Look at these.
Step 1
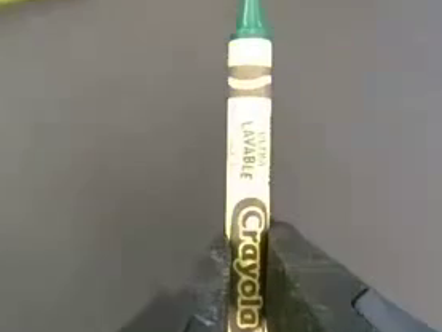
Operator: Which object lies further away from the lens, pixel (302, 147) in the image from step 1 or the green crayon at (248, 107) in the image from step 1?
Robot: Pixel (302, 147) in the image from step 1
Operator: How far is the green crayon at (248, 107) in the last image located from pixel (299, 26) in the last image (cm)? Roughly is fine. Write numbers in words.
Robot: Five centimetres
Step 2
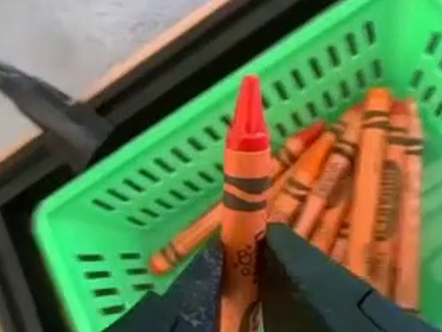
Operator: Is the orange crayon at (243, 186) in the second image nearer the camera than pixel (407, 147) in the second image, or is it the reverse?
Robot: The orange crayon at (243, 186) in the second image
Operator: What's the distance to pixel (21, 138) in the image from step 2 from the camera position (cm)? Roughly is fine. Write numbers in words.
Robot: Twenty-three centimetres
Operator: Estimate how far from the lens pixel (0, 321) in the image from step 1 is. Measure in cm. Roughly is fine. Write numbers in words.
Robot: Twelve centimetres
